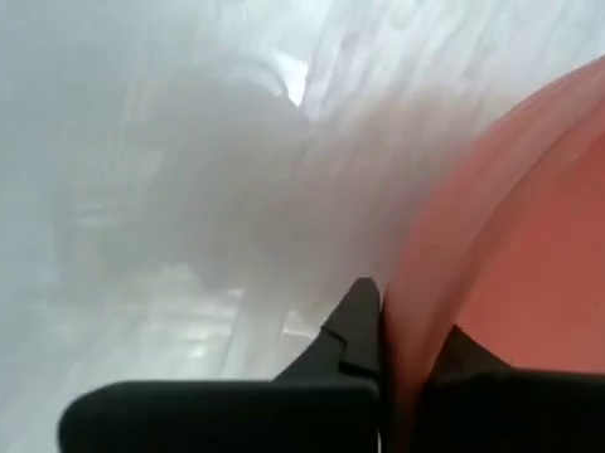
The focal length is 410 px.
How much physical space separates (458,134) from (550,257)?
0.076 metres

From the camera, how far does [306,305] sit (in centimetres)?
16.8

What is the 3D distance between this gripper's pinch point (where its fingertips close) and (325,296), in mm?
62

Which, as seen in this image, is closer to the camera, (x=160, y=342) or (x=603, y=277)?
(x=603, y=277)

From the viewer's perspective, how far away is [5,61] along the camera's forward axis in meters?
0.132

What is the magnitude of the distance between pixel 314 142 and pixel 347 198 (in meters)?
0.026

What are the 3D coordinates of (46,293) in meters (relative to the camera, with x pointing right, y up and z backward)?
(-0.087, -0.023, -0.145)

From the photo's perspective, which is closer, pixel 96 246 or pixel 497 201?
pixel 497 201

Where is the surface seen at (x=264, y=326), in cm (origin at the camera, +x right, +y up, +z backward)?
(-1.5, -4.0, -16.5)

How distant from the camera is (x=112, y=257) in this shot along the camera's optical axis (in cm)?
14.7

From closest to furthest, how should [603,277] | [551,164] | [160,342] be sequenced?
[551,164] → [603,277] → [160,342]

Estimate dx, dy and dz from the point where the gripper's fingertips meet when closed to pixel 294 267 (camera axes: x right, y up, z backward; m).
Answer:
(-0.022, 0.002, -0.057)

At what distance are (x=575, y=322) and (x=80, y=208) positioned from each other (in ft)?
0.556

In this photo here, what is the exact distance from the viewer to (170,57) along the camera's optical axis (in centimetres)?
14.2

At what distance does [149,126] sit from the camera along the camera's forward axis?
0.471 feet

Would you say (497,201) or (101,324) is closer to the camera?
(497,201)

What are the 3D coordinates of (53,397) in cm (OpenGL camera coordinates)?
(-8.9, -6.1, -15.1)

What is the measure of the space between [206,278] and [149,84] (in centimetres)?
7.1

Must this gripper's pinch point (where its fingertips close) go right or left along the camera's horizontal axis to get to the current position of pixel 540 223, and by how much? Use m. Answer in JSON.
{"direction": "right", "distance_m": 0.050}

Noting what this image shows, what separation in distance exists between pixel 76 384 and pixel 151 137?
0.093 m

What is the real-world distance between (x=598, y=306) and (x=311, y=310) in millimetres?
103

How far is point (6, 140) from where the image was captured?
134 millimetres

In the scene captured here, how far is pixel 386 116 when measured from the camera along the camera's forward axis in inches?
6.54

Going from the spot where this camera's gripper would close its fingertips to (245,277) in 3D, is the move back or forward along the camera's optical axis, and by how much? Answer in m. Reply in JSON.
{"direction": "forward", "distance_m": 0.053}

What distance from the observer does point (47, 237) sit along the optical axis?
0.142 m

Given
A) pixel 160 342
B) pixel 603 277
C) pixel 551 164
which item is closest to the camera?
pixel 551 164

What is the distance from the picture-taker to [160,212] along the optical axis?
0.487 feet
